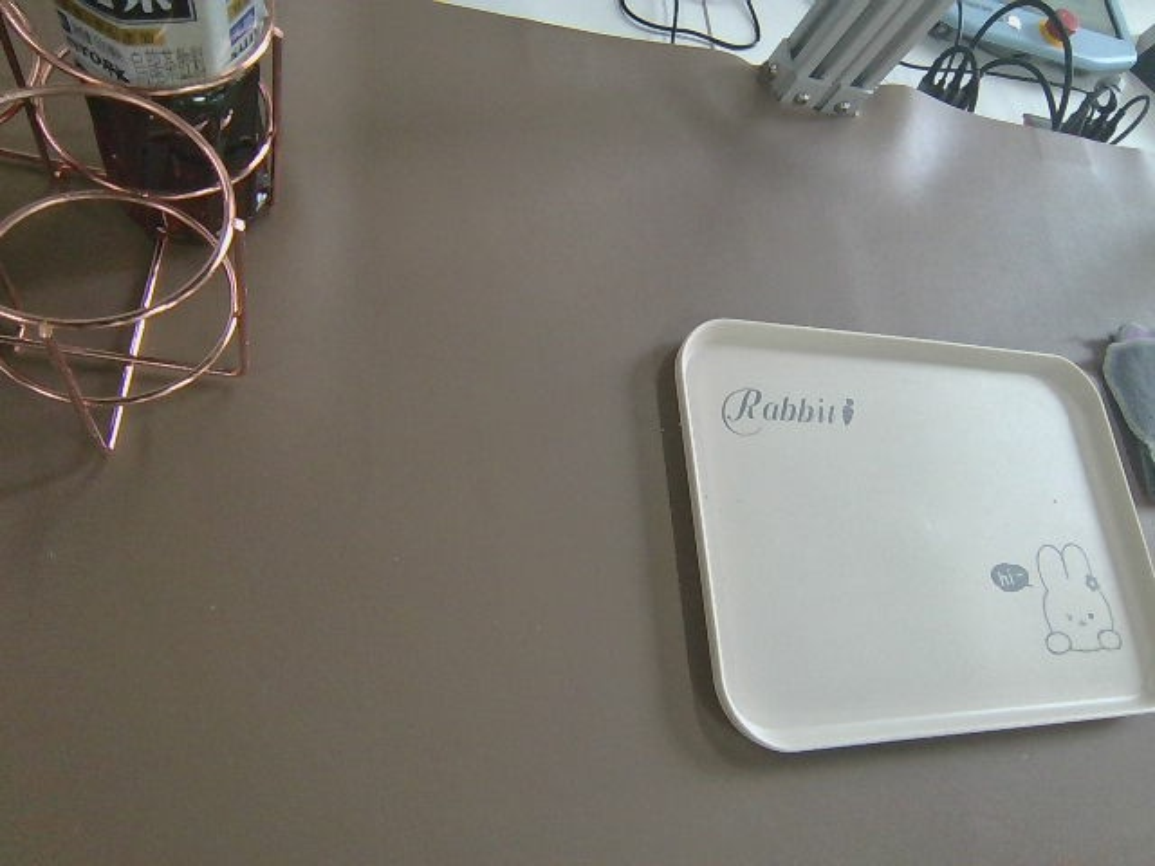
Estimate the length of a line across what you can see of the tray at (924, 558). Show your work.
Physical size: about 22.1 cm
Edges: (900, 338), (943, 733)
Apparent size = sqrt((943 - 900)^2 + (733 - 338)^2) = 397 px
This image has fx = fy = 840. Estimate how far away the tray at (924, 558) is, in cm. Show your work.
Depth = focal length * physical size / apparent size = 840 * 22.1 / 397 = 46.8 cm
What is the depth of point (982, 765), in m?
0.43
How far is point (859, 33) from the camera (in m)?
0.50
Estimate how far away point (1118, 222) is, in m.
0.63
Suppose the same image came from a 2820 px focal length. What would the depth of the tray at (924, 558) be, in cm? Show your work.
Depth = focal length * physical size / apparent size = 2820 * 22.1 / 397 = 157.0 cm
